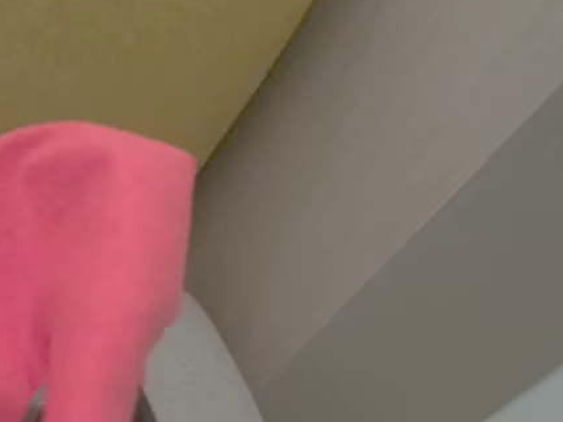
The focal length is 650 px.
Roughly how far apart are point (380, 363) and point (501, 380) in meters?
0.141

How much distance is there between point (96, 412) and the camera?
7.4 centimetres

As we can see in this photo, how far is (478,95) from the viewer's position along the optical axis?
429mm

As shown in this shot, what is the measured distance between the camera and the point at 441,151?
435 millimetres

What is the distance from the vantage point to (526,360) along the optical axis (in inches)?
22.88

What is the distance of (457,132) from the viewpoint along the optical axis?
1.418 ft

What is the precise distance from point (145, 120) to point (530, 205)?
25.4 cm

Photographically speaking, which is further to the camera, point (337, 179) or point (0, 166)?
point (337, 179)

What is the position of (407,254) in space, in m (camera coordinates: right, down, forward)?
(0.073, 0.028, 0.437)

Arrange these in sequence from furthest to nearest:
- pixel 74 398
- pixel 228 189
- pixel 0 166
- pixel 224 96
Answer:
pixel 228 189, pixel 224 96, pixel 0 166, pixel 74 398

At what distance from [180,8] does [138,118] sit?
81mm

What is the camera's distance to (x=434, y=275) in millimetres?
457

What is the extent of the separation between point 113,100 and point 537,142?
0.261 metres

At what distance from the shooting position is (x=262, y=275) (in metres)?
0.510

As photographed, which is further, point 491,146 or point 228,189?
point 228,189

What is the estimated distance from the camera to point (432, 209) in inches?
16.74

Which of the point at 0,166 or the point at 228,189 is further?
the point at 228,189

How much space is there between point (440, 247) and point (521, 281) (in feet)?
0.286

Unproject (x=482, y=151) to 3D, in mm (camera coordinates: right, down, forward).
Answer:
(105, -29, 415)

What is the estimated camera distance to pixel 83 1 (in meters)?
0.427

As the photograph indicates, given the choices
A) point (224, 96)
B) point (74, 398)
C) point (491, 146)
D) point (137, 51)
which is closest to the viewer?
point (74, 398)

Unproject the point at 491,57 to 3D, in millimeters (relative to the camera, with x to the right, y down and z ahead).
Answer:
(110, -82, 432)

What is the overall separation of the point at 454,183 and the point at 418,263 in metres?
0.054
